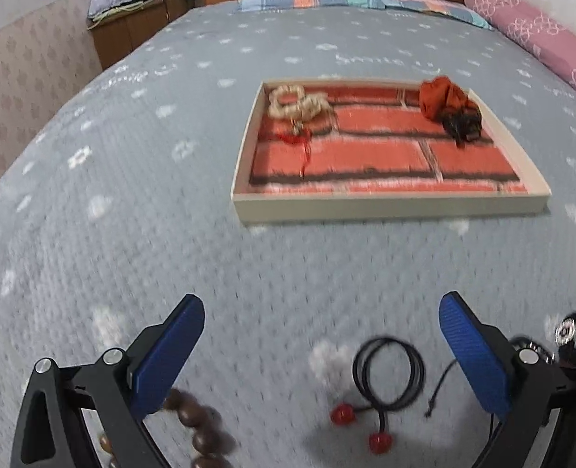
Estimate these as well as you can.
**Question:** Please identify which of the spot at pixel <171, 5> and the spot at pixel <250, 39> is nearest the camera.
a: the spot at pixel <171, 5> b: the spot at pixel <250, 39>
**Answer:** b

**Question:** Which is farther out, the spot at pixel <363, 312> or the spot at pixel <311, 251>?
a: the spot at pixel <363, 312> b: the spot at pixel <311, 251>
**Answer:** b

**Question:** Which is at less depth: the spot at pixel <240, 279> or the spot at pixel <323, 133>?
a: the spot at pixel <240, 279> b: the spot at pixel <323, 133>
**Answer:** a

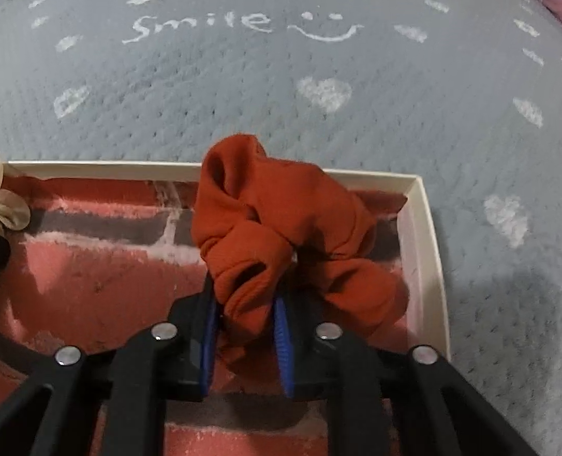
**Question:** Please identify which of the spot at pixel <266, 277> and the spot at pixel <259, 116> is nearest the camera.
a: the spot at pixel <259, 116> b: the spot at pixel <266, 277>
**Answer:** b

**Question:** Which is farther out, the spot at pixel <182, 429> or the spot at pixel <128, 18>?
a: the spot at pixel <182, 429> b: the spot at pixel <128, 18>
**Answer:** b

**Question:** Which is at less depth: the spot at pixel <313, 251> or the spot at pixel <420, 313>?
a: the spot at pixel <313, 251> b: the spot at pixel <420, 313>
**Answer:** a

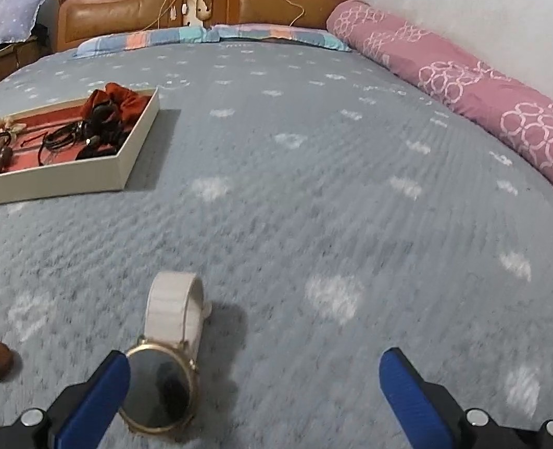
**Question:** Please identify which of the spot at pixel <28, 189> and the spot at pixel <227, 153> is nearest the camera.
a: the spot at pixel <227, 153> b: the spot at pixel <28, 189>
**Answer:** b

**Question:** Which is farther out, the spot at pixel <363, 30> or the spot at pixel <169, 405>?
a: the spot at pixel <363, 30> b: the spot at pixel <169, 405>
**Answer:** a

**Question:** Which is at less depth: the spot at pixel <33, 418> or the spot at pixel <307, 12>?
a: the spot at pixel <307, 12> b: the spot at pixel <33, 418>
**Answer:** b

